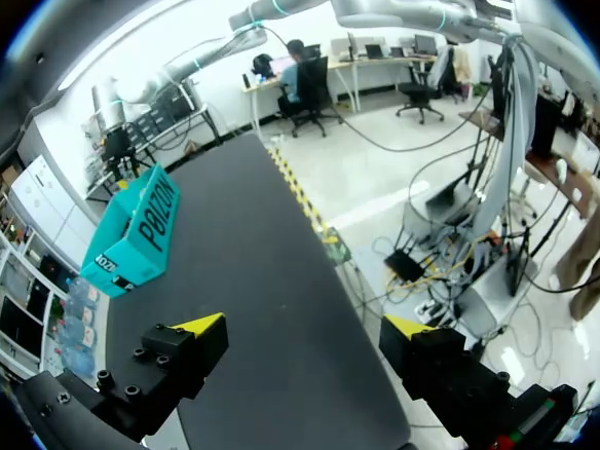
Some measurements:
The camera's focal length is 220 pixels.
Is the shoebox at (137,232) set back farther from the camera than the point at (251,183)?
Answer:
nope
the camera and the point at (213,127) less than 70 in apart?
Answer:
nope
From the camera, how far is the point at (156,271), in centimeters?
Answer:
about 48.4 cm
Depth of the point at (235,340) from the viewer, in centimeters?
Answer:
about 34.1 cm
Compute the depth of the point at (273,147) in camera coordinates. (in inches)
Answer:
about 98.4 in
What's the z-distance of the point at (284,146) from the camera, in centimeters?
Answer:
about 245.2 cm
